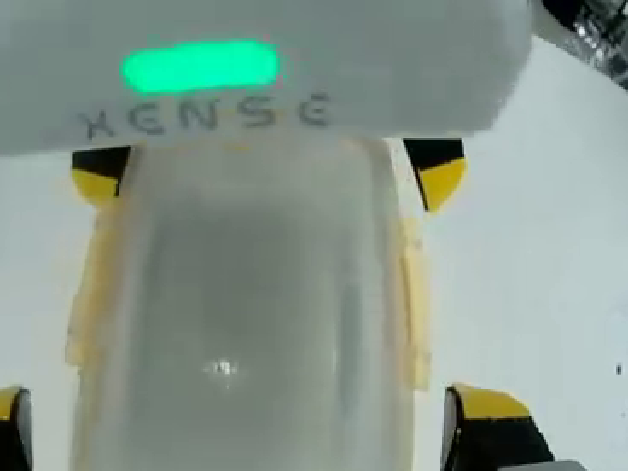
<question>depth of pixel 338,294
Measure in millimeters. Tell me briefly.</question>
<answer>Somewhere near 194 millimeters.</answer>
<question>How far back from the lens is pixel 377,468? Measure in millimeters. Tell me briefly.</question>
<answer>157 millimeters, roughly.</answer>
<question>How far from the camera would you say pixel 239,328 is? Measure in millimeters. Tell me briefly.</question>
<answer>Depth: 173 millimeters.</answer>
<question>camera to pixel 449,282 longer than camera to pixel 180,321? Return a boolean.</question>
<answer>true</answer>
